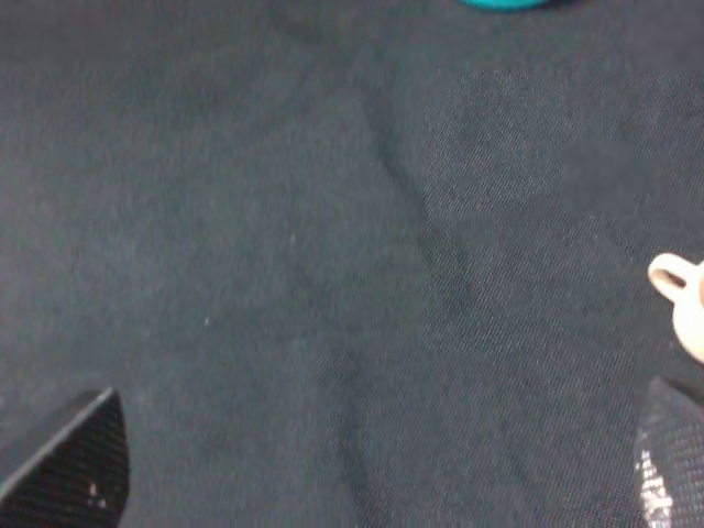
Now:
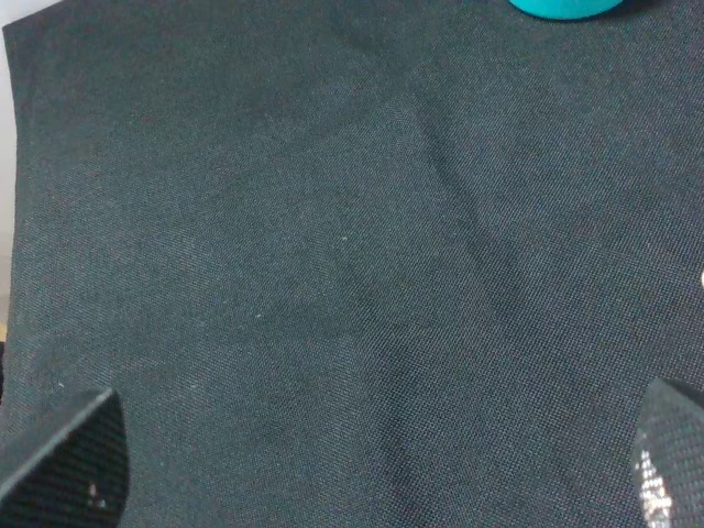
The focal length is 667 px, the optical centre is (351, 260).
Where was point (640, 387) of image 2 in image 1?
[592, 380]
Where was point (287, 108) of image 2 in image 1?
[228, 102]
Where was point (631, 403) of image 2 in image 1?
[584, 396]
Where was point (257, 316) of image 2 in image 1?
[206, 321]
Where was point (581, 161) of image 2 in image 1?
[527, 153]
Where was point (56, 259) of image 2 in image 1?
out of view
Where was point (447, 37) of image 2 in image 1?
[390, 28]
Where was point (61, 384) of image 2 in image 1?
[2, 399]
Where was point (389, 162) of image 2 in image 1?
[336, 157]
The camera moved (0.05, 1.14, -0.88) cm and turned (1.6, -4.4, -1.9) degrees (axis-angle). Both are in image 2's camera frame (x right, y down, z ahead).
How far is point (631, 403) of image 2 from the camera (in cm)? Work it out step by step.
Match in image 1: (584, 396)
Lens distortion: small
With the camera's turn undone = (584, 396) rotated by (-1.6, 4.4, 1.9) degrees = (640, 429)
Disparity in y = 429 − 403 = 26 px
Pixels from centre = 429 − 260 = 169 px
Depth = (focal length × move down − pixels from centre × move ahead) ÷ disparity = (667 × 1.14 − 169 × (-0.88)) ÷ 26 = (760.38 − (-148.72)) ÷ 26 = 909.1 ÷ 26 = 35.0 cm
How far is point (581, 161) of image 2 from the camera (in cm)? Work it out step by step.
Match in image 1: (527, 153)
Lens distortion: small
With the camera's turn undone = (527, 153) rotated by (-1.6, 4.4, 1.9) degrees = (585, 177)
Disparity in y = 177 − 161 = 16 px
Pixels from centre = 177 − 260 = -83 px
Depth = (focal length × move down − pixels from centre × move ahead) ÷ disparity = (667 × 1.14 − (-83) × (-0.88)) ÷ 16 = (760.38 − 73.04) ÷ 16 = 687.34 ÷ 16 = 43.0 cm
